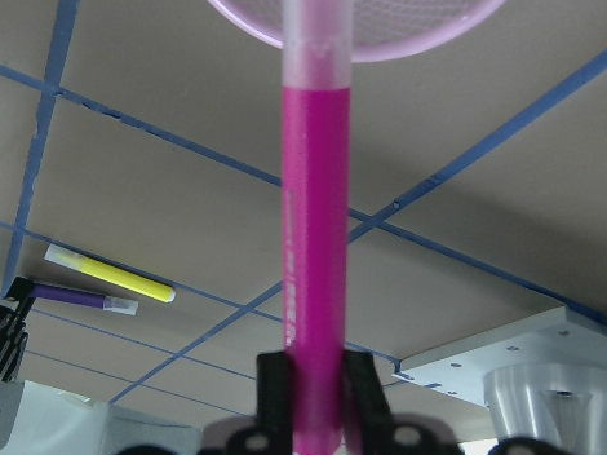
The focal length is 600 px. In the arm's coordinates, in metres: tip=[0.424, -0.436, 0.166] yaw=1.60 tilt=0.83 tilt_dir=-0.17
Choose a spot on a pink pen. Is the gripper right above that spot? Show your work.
Pink pen: at (317, 17)
Going straight down, the gripper lands at: (314, 389)
Offset right in the picture ≈ -0.010 m
Offset up in the picture ≈ 0.084 m
Picture right, in the arm's axes = (cos(yaw), sin(yaw)) = (cos(1.60), sin(1.60)) = (-0.029, 1.000)
Picture up, in the arm's axes = (-sin(yaw), cos(yaw)) = (-1.000, -0.029)
Move = offset right × picture right + offset up × picture up = -0.010 × (-0.029, 1.000) + 0.084 × (-1.000, -0.029) = (-0.084, -0.012) m
New position = tip + move = (0.424, -0.436) + (-0.084, -0.012) = (0.340, -0.448) m
Distance to move = √((-0.084)² + (-0.012)²) = 0.085 m
Lined up (within 0.02 m)? 0.085 ≥ 0.02, so no
